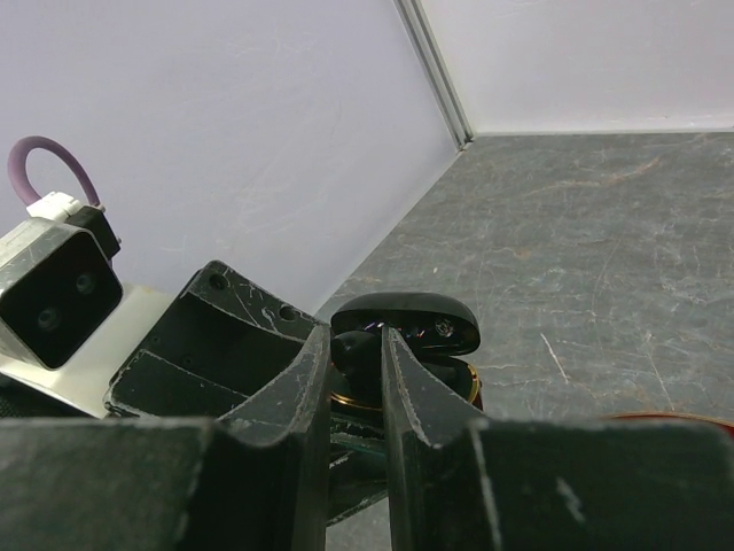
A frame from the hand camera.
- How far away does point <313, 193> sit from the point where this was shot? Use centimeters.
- approx. 76.6 cm
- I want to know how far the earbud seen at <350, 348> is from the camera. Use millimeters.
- approx. 149 mm
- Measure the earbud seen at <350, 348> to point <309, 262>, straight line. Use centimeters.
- approx. 65.1 cm
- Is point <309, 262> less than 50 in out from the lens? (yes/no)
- yes
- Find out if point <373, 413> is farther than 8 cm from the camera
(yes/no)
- yes
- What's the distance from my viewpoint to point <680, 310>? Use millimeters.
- approx. 436 mm
